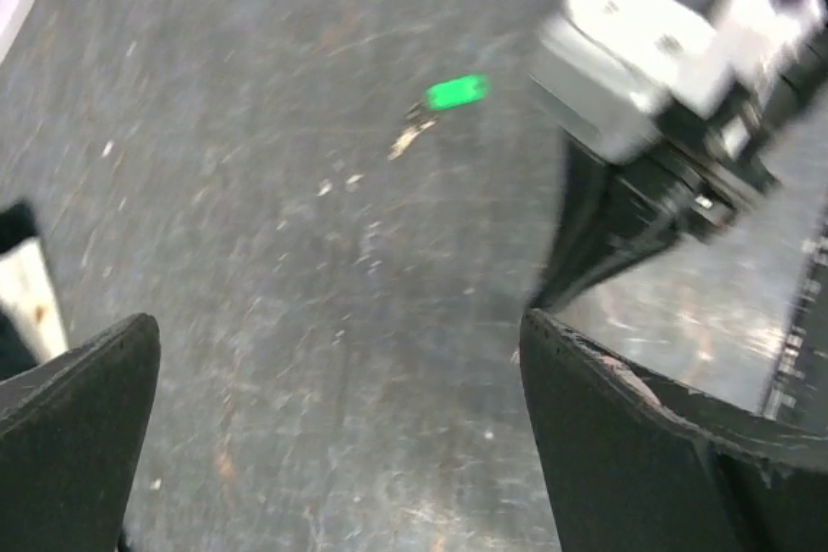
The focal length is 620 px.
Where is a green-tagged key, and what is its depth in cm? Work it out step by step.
Position in the image: (462, 90)
Edges: (427, 100), (487, 85)
Size in pixels = √((487 − 427)² + (100 − 85)²) = 62 px
Actual size ≈ 5.0 cm
Distance = focal length × actual size / size in pixels = 620 × 5.0 / 62 = 50.0 cm
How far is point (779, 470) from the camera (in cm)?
6.2
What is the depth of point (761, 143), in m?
0.23
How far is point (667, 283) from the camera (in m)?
0.45
